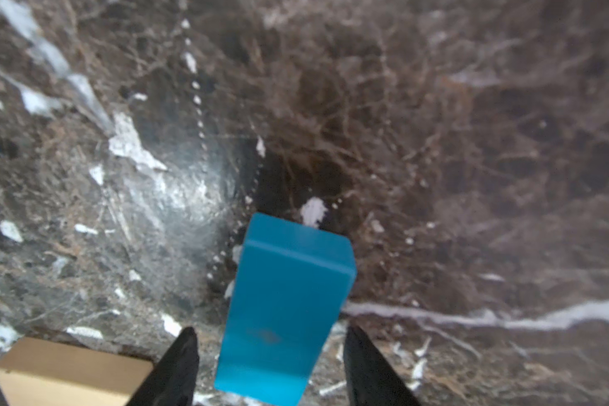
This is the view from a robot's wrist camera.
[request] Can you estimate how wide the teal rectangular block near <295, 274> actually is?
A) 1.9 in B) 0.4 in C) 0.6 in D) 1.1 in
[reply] D)
